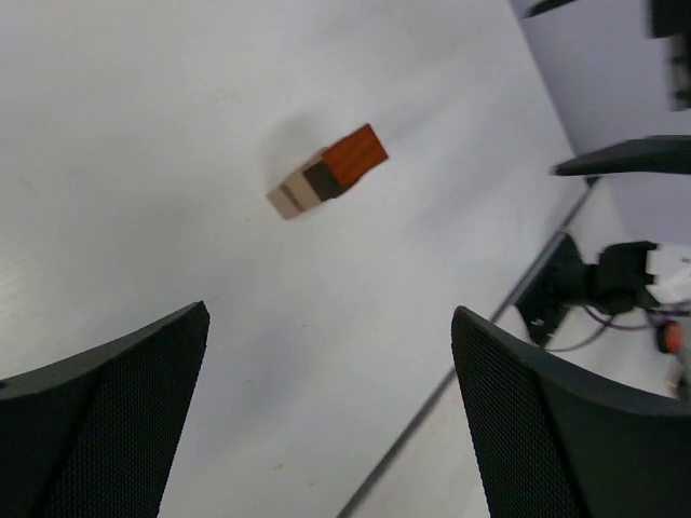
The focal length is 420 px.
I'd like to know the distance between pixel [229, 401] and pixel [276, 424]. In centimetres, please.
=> 5.1 cm.
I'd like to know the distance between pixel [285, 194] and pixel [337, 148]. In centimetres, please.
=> 8.5 cm.
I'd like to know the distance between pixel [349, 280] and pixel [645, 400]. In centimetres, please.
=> 37.5 cm.
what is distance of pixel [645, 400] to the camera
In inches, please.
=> 2.7 in.
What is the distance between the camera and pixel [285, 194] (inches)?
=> 14.6 in.
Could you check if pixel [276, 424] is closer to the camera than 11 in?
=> No.
